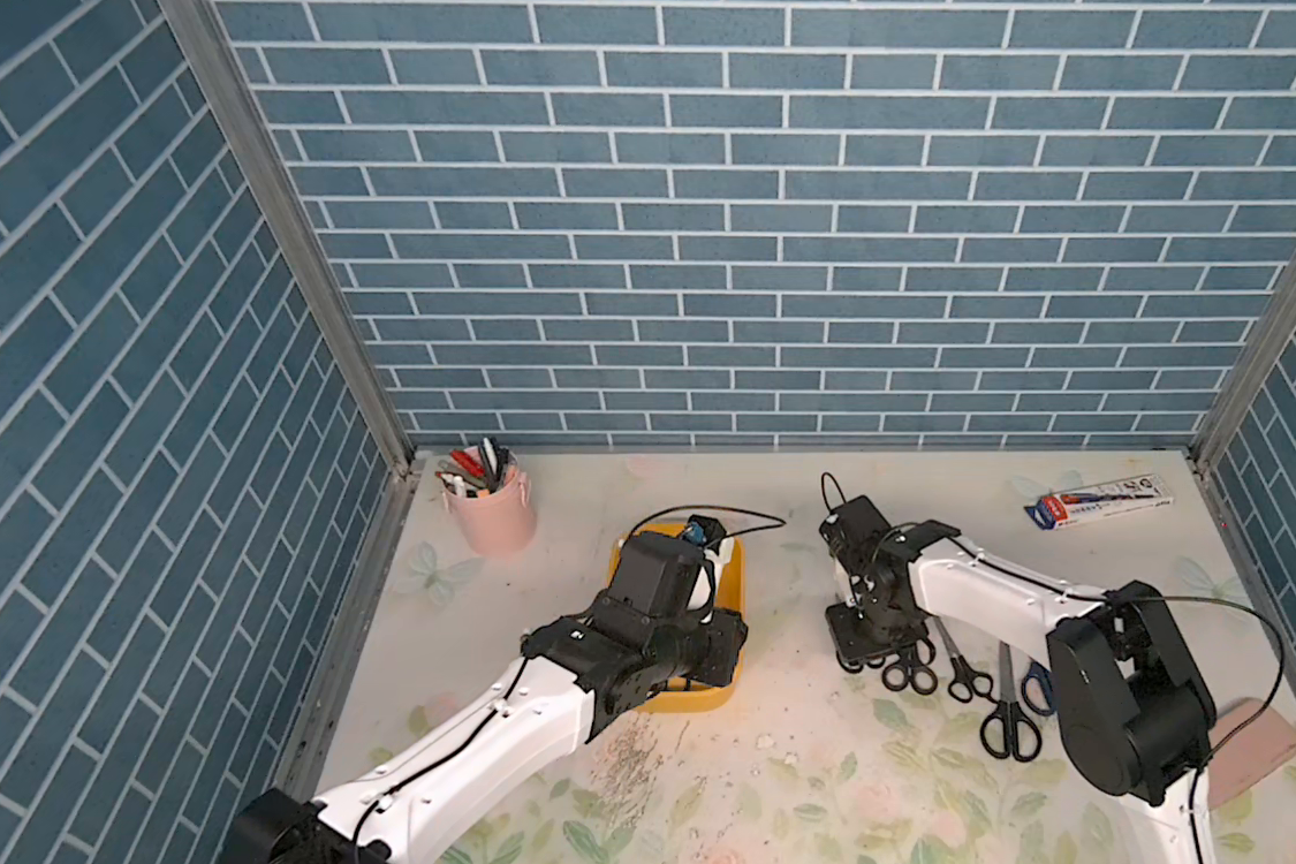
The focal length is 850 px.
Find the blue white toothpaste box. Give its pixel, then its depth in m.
(1111, 498), 1.162 m
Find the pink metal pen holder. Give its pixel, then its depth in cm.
(501, 524), 109.2 cm
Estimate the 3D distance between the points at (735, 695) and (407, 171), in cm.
69.4
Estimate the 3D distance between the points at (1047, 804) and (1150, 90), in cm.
75.6
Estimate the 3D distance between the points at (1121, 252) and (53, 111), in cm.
105.4
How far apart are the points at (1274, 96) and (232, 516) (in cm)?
117.2
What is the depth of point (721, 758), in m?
0.941
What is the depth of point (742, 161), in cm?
93.5
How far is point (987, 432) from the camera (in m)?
1.254
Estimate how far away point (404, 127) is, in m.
0.903
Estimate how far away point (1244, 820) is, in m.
0.896
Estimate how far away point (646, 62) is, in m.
0.854
